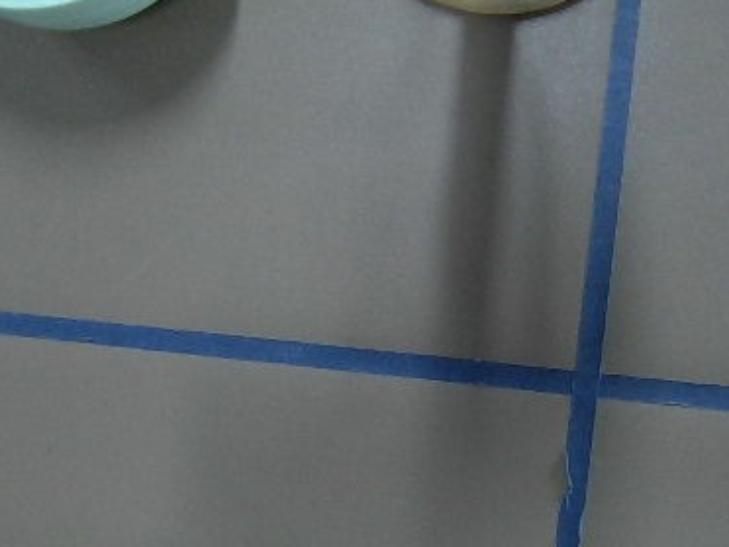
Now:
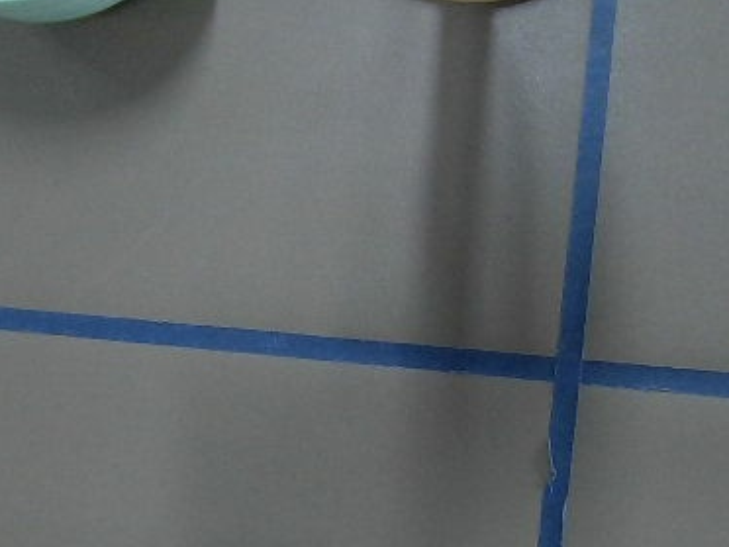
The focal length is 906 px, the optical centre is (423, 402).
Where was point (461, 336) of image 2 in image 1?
[479, 348]
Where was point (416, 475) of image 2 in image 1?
[432, 486]
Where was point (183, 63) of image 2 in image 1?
[203, 72]
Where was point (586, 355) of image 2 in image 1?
[605, 369]
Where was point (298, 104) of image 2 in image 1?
[319, 114]
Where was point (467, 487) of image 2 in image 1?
[483, 499]
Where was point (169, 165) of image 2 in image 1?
[189, 173]
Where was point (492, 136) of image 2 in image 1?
[512, 148]
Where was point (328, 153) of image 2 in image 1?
[347, 164]
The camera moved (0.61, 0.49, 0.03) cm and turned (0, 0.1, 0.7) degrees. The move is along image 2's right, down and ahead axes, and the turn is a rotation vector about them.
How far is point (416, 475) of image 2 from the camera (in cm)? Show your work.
Match in image 1: (432, 486)
Lens distortion: small
Without the rotation = (432, 486) rotated by (0, -0.1, -0.7) degrees = (431, 486)
Parallax in x = 431 - 416 = 15 px
Pixels from centre = 431 - 423 = 8 px
Depth = (focal length * move right - pixels from centre * move ahead) / parallax = (906 * 0.61 - 8 * 0.03) / 15 = (552.66 - 0.24) / 15 = 552.42 / 15 = 36.8 cm
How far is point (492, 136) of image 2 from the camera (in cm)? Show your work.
Match in image 1: (512, 148)
Lens distortion: small
Without the rotation = (512, 148) rotated by (0, -0.1, -0.7) degrees = (507, 147)
Parallax in x = 507 - 492 = 15 px
Pixels from centre = 507 - 423 = 84 px
Depth = (focal length * move right - pixels from centre * move ahead) / parallax = (906 * 0.61 - 84 * 0.03) / 15 = (552.66 - 2.52) / 15 = 550.14 / 15 = 36.7 cm
